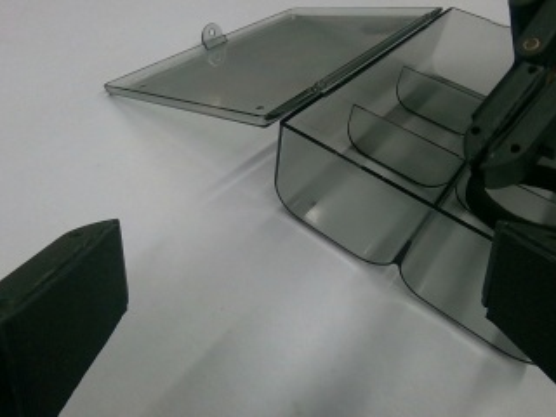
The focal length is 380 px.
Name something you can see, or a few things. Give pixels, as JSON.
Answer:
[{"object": "clear box", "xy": [355, 198]}]

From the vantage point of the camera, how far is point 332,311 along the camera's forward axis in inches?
5.71

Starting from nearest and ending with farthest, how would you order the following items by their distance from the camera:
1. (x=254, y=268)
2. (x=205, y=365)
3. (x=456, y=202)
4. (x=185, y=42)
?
(x=205, y=365), (x=254, y=268), (x=456, y=202), (x=185, y=42)

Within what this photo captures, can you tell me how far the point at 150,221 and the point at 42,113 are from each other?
10.2 cm

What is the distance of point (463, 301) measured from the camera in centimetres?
13.8

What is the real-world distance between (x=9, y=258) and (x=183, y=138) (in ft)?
0.320

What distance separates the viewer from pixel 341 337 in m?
0.139

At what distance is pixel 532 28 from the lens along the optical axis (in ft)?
0.464

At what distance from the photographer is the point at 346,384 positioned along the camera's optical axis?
0.128 metres

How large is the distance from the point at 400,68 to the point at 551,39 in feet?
0.303

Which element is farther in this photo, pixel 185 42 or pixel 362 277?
pixel 185 42

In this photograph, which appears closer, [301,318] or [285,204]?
[301,318]

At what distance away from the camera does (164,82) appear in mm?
231

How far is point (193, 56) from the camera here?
259 mm

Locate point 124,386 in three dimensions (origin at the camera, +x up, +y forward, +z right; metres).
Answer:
(-0.057, 0.120, -0.049)

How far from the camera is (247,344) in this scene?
0.436ft

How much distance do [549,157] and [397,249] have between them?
2.46 inches

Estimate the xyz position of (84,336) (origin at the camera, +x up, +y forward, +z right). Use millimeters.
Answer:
(-26, 75, -39)
